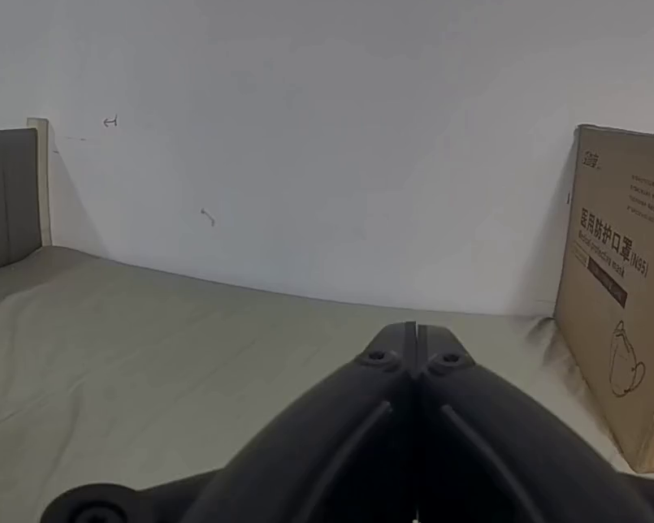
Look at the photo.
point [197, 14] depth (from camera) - 1062 mm
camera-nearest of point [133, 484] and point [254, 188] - point [133, 484]
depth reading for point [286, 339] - 984 mm
